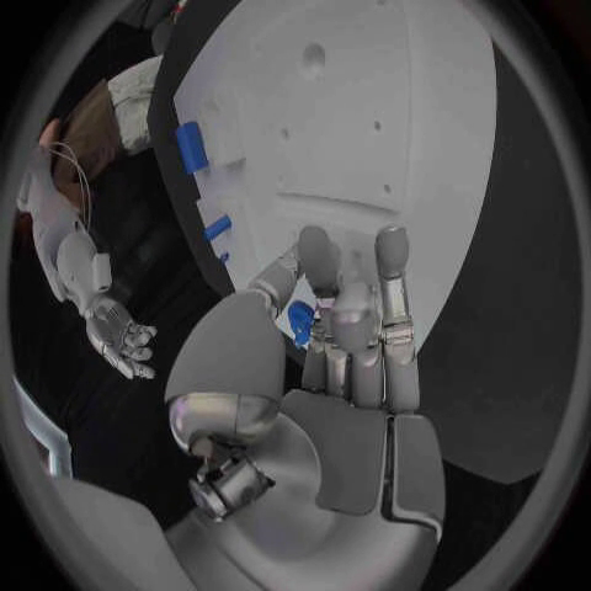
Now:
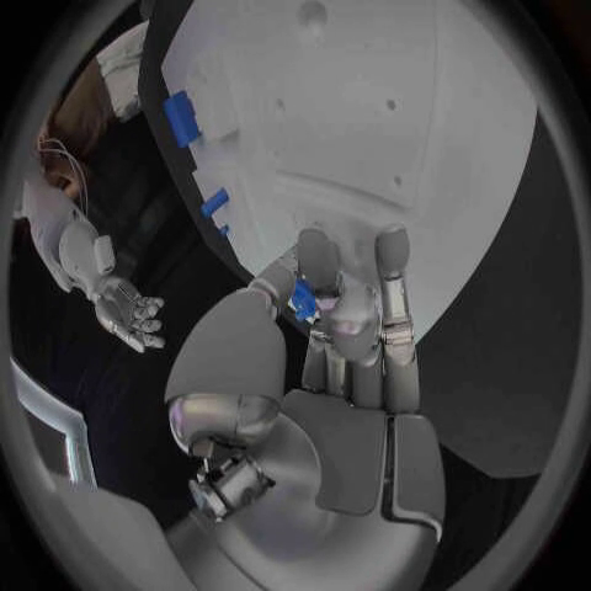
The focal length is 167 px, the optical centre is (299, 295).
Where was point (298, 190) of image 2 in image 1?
[298, 210]
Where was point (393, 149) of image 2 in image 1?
[380, 161]
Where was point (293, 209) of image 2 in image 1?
[293, 229]
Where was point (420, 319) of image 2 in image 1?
[418, 323]
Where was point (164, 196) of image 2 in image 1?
[163, 229]
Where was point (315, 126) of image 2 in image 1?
[315, 149]
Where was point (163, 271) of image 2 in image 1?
[158, 303]
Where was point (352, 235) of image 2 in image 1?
[349, 246]
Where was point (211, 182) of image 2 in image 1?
[213, 210]
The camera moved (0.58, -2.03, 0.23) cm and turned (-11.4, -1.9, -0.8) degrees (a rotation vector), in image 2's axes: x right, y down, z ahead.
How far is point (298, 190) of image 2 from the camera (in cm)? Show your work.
Match in image 1: (298, 210)
Lens distortion: too large to triangulate
Depth ≈ 12.7 cm
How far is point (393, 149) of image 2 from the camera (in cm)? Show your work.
Match in image 1: (380, 161)
Lens distortion: too large to triangulate
Depth ≈ 6.3 cm
